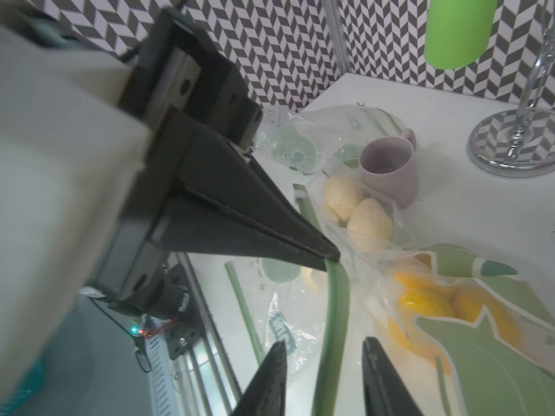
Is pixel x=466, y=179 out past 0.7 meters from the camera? Nope.
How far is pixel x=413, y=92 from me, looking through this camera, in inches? 22.4 inches.
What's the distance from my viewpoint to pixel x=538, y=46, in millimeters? 348 millimeters.
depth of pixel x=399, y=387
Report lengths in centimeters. 6.0 centimeters.
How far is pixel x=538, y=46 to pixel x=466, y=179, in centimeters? 23.6 centimeters.
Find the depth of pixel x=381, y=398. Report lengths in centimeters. 6.1 centimeters.
